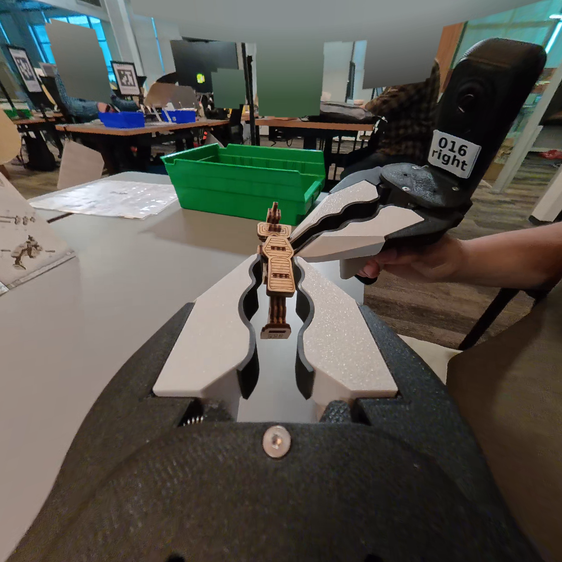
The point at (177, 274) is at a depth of 12.9 inches.
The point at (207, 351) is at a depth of 2.9 inches.
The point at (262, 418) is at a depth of 7.2 inches.
